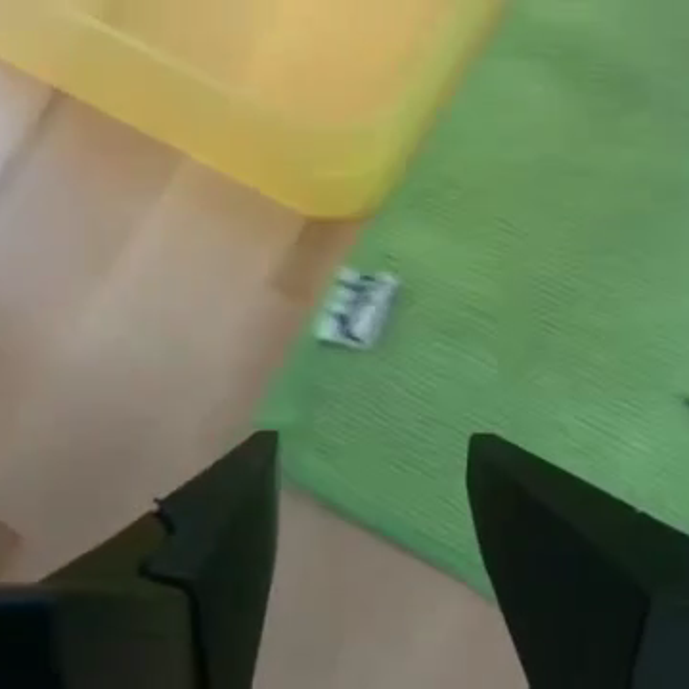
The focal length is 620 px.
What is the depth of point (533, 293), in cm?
17.7
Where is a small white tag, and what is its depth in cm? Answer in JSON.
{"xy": [355, 305], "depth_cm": 17.9}
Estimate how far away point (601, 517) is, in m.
0.072
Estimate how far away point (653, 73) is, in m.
0.188
